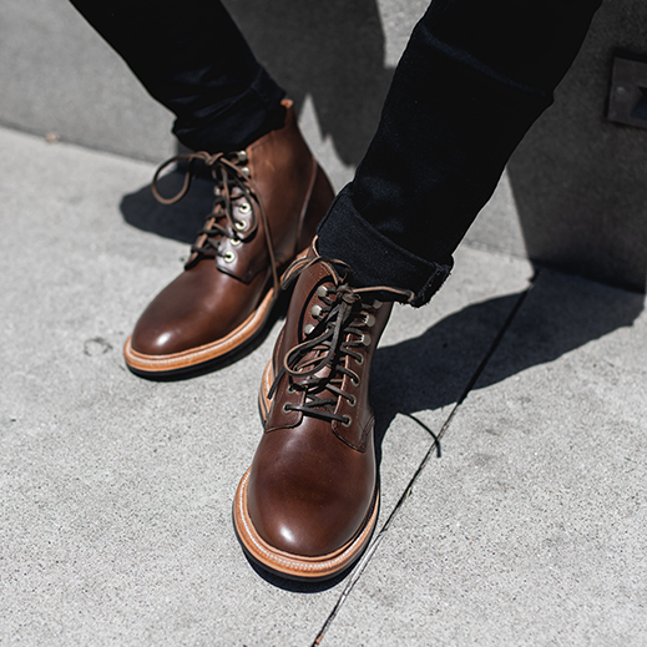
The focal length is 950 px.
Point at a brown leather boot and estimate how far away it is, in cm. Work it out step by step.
Position in the image: (316, 428)
Edges: (296, 577), (338, 261)
Apparent size = √((338 - 296)² + (577 - 261)²) = 319 px
Actual size ≈ 25.0 cm
Distance from the camera = focal length · actual size / apparent size = 950 · 25.0 / 319 = 74.5 cm
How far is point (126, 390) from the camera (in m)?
0.865
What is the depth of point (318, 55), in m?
1.013
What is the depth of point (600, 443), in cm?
80.7
